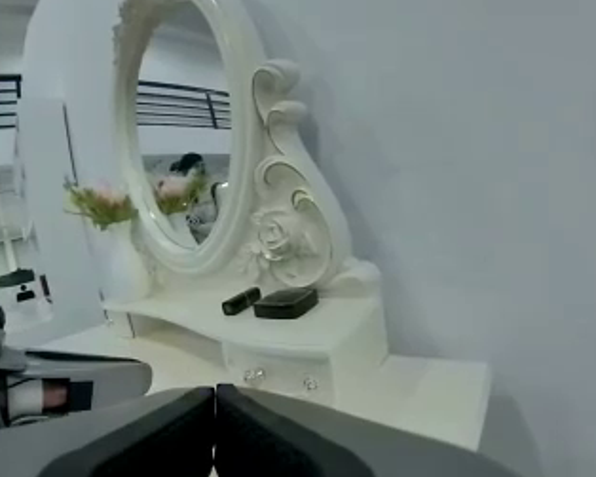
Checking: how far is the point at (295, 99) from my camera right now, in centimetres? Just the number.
42.4
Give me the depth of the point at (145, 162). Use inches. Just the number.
28.0
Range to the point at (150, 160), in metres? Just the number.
0.722
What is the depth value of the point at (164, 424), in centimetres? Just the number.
6.6
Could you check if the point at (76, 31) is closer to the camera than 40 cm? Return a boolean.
false
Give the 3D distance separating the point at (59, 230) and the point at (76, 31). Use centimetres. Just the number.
99.5
